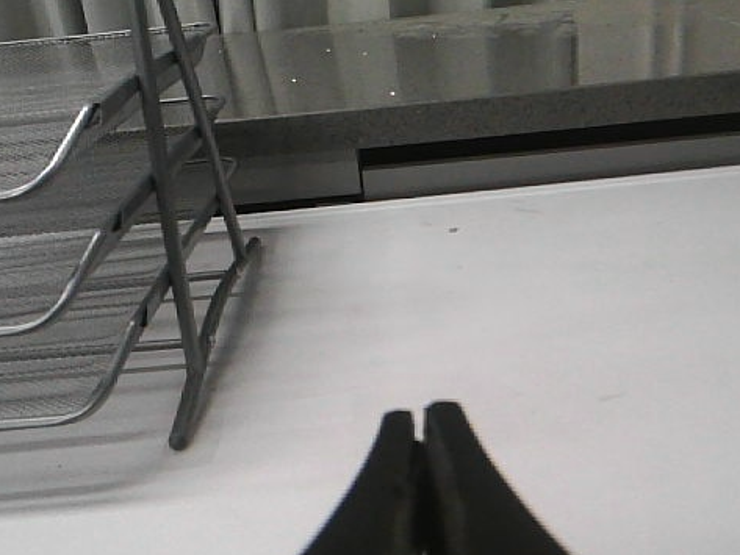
Along the camera's viewing axis, the rack at <182, 258> is 47.0 cm out.
In camera coordinates, point <299, 369> has a depth of 50.3 cm.
The distance from the camera to point <395, 361> comes out to 49.6 cm.
From the lens, point <570, 374> is about 45.9 cm away.
The distance from the camera to point <287, 391> comes out to 48.1 cm.
Seen from the camera, point <326, 22> lies at a depth of 131.7 cm.
Seen from the camera, point <548, 88> lies at a depth of 70.3 cm.
The distance between the lens and point <238, 13> is 127.1 cm.
